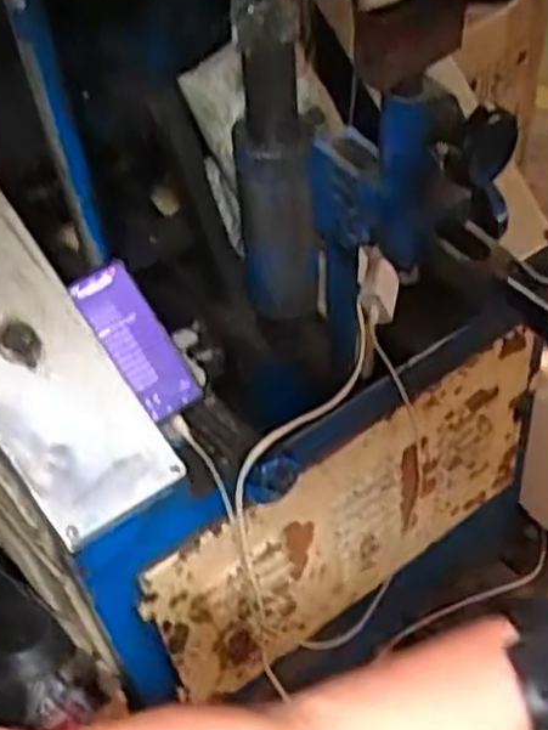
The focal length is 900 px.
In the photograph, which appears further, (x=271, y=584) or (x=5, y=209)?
(x=271, y=584)

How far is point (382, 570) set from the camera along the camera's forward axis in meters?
1.164

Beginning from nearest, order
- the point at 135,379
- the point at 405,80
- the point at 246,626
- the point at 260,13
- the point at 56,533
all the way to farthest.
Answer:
the point at 405,80 < the point at 260,13 < the point at 56,533 < the point at 135,379 < the point at 246,626

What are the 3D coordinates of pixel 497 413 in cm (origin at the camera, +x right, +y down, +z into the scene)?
(29.0, 6.3, 115.3)

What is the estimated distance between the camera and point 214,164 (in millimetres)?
990

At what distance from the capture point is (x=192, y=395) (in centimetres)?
93.0

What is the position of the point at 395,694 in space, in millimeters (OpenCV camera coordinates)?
(46, 125, 328)

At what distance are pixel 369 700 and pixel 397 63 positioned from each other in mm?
459

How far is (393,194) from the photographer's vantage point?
68.4cm

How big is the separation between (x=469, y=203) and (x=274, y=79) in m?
0.209

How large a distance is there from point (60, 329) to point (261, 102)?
0.863 ft

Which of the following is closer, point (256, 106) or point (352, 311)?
point (256, 106)

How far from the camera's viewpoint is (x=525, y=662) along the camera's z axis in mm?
329

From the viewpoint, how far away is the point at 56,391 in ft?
2.725

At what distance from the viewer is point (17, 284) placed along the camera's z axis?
828mm

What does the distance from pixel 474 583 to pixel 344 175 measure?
0.878 meters

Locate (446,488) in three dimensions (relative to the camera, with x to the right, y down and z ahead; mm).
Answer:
(227, 163, 1164)

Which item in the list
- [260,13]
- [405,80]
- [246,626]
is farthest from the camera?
[246,626]

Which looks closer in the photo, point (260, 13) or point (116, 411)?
point (260, 13)

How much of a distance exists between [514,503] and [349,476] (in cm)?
58.8

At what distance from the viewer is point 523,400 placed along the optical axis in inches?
47.70

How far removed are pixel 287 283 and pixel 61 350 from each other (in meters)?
0.243

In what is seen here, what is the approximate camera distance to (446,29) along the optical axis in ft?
1.987
